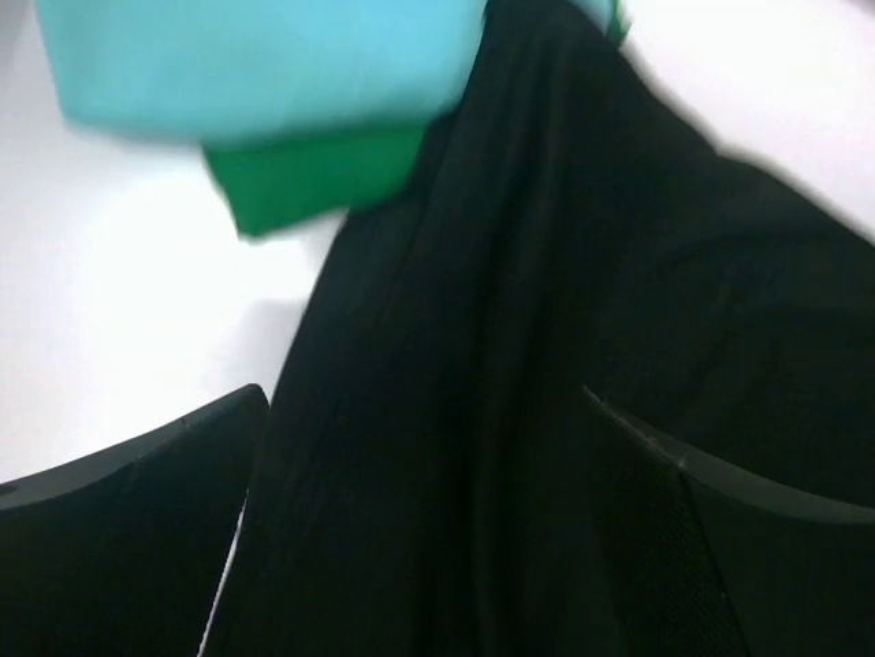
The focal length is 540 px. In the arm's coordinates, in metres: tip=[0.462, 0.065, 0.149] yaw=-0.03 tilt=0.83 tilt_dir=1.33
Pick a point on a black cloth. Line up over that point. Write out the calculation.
Black cloth: pixel (569, 242)
Where the gripper would land: (371, 347)
Offset right in the image ≈ 0.106 m
Offset up in the image ≈ 0.055 m
Image right, in the arm's axes = (cos(yaw), sin(yaw)) = (cos(-0.03), sin(-0.03)) = (1.000, -0.030)
Image up, in the arm's axes = (-sin(yaw), cos(yaw)) = (0.030, 1.000)
Move = offset right × image right + offset up × image up = 0.106 × (1.000, -0.030) + 0.055 × (0.030, 1.000) = (0.108, 0.052) m
Goal = tip + move = (0.462, 0.065) + (0.108, 0.052) = (0.570, 0.117) m
Length of the move = √(0.108² + 0.052²) = 0.120 m
Lined up to begin with (within 0.02 m)? 0.120 ≥ 0.02, so no
